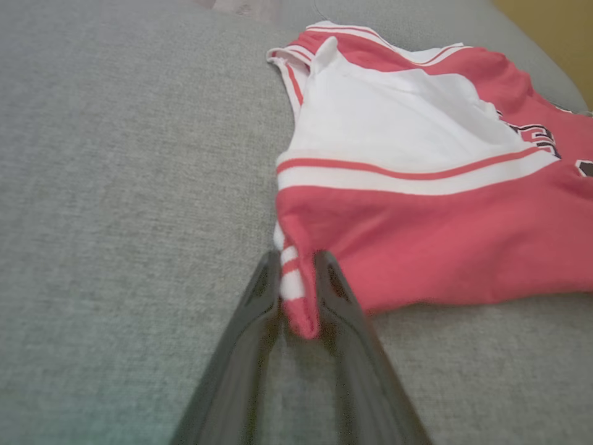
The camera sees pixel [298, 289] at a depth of 0.090 metres.
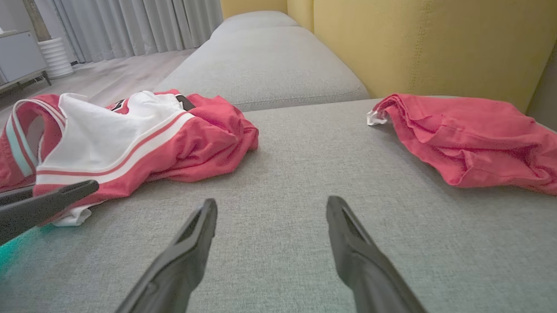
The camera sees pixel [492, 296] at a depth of 0.152 metres.
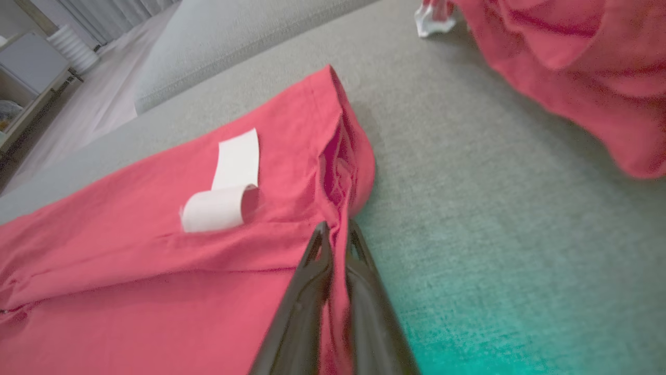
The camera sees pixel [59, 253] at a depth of 0.140 metres.
